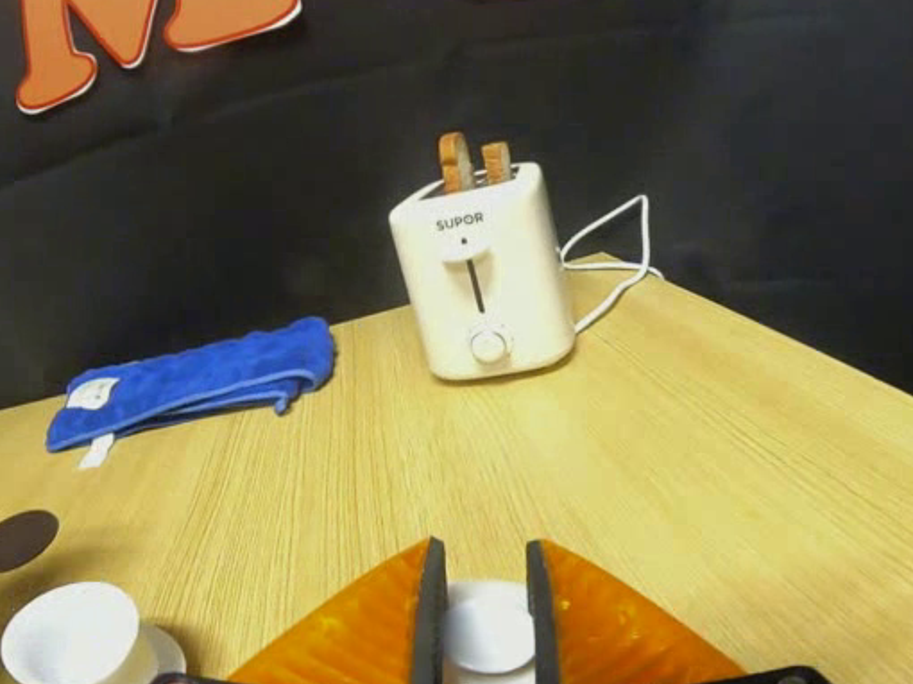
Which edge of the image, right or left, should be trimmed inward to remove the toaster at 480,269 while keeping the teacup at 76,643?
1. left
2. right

2. right

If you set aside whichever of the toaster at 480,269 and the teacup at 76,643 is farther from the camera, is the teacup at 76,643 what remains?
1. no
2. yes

2. yes

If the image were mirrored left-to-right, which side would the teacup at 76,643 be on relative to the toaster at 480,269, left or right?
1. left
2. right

2. right

